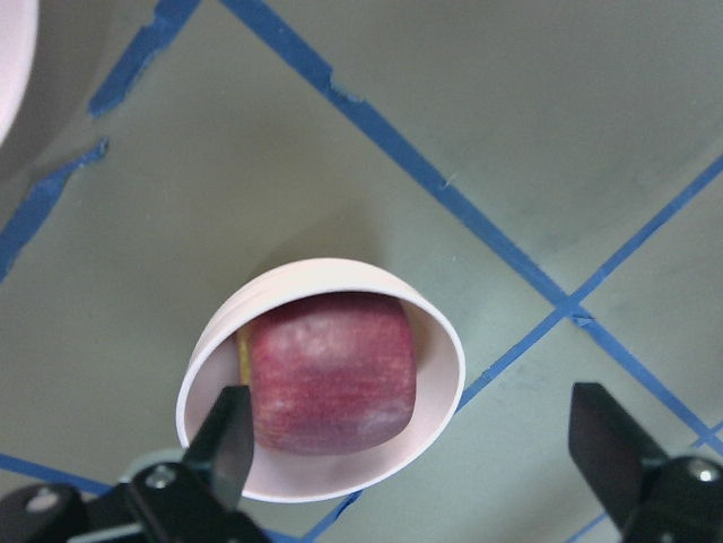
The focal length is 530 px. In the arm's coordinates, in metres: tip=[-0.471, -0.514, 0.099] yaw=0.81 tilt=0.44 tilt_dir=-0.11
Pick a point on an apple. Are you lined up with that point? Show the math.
Apple: at (330, 368)
Where the gripper would land: (367, 306)
Error right in the image ≈ -0.017 m
Error up in the image ≈ -0.012 m
Image right, in the arm's axes = (cos(yaw), sin(yaw)) = (cos(0.81), sin(0.81)) = (0.689, 0.724)
Image up, in the arm's axes = (-sin(yaw), cos(yaw)) = (-0.724, 0.689)
Move = error right × image right + error up × image up = -0.017 × (0.689, 0.724) + (-0.012) × (-0.724, 0.689) = (-0.003, -0.021) m
Target = tip + move = (-0.471, -0.514) + (-0.003, -0.021) = (-0.474, -0.535) m
Distance to move = √((-0.003)² + (-0.021)²) = 0.021 m
Lined up (within 0.02 m)? 0.021 ≥ 0.02, so no
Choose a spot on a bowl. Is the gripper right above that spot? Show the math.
Bowl: at (282, 477)
Where the gripper would land: (367, 306)
Error right in the image ≈ -0.041 m
Error up in the image ≈ -0.090 m
Image right, in the arm's axes = (cos(yaw), sin(yaw)) = (cos(0.81), sin(0.81)) = (0.689, 0.724)
Image up, in the arm's axes = (-sin(yaw), cos(yaw)) = (-0.724, 0.689)
Move = error right × image right + error up × image up = -0.041 × (0.689, 0.724) + (-0.090) × (-0.724, 0.689) = (0.037, -0.092) m
Target = tip + move = (-0.471, -0.514) + (0.037, -0.092) = (-0.434, -0.606) m
Distance to move = √(0.037² + (-0.092)²) = 0.099 m
Lined up (within 0.02 m)? 0.099 ≥ 0.02, so no
